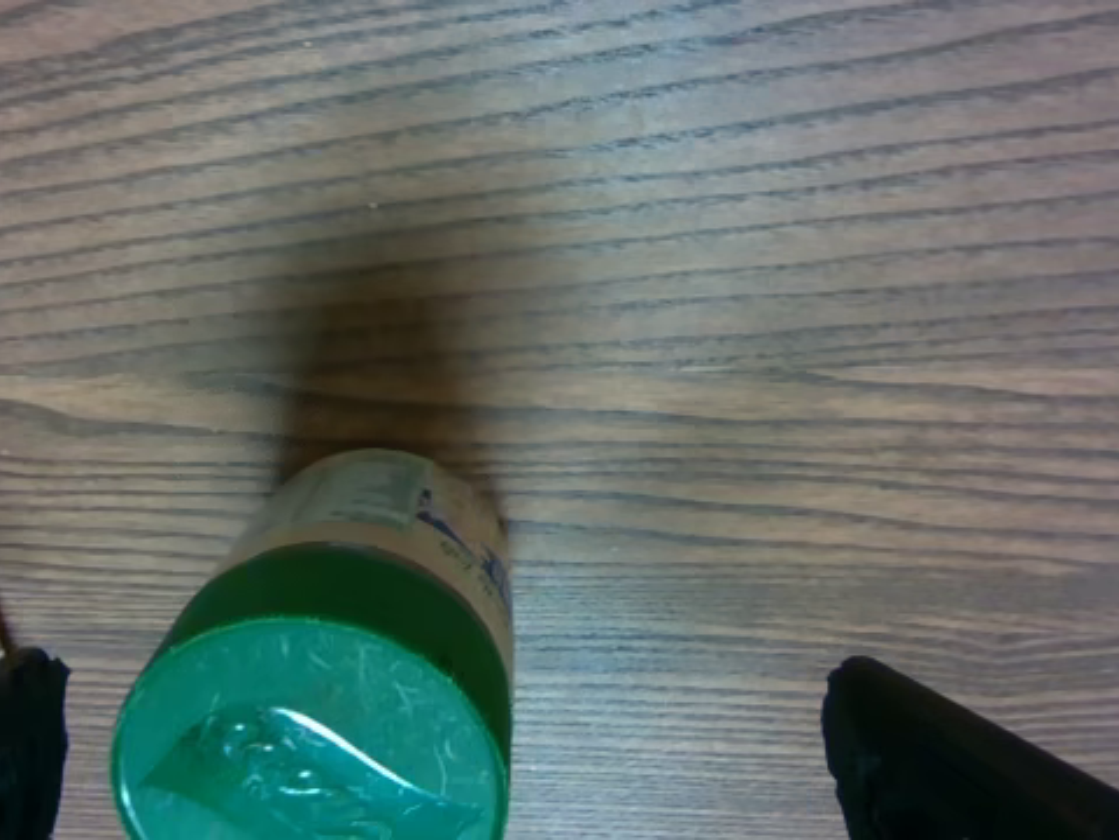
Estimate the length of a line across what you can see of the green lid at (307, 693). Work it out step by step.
Real span ≈ 5.1 cm
Endpoints: (134, 693), (465, 693)
Span in the image = 465 − 134 = 331 px
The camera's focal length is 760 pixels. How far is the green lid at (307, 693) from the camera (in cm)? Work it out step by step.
Depth = focal length × real span / span in the image = 760 × 5.1 / 331 = 11.7 cm
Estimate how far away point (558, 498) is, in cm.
19.4
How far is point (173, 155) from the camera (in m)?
0.176
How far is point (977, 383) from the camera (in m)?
0.182
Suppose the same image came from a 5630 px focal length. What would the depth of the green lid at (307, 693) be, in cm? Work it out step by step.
Depth = focal length × real span / span in the image = 5630 × 5.1 / 331 = 86.7 cm
